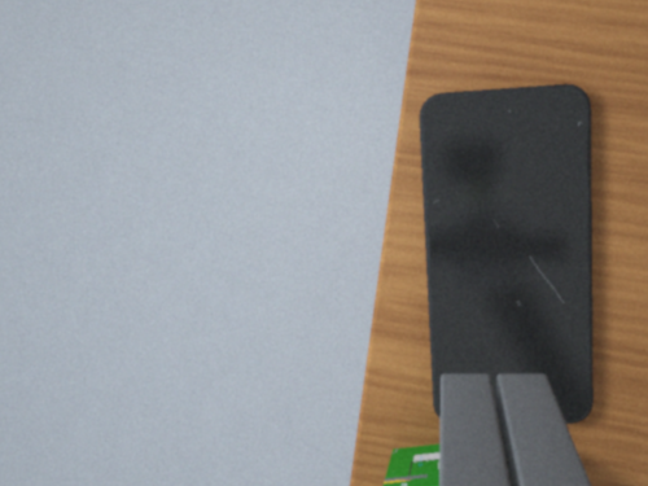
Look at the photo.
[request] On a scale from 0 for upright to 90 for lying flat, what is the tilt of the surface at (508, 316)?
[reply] 90 deg
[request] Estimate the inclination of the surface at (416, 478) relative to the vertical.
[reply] 0 deg
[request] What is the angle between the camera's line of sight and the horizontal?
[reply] 76 deg
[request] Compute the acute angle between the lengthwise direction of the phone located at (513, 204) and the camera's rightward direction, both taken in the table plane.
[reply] 86 deg
